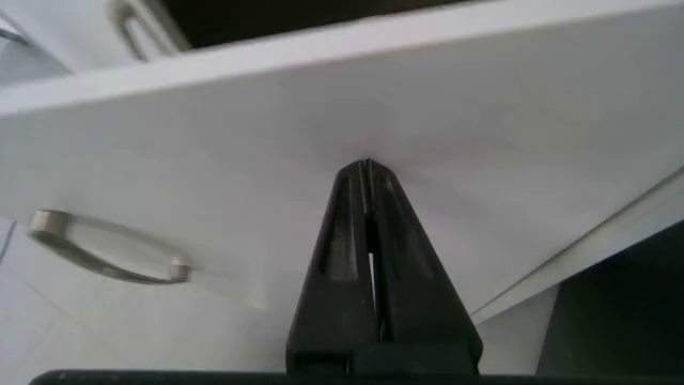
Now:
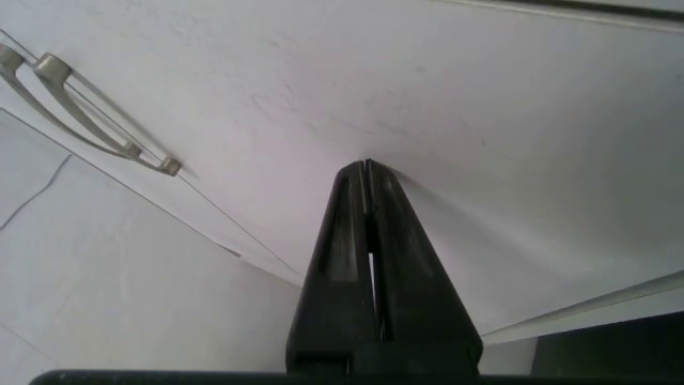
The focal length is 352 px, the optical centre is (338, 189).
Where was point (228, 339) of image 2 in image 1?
[246, 312]
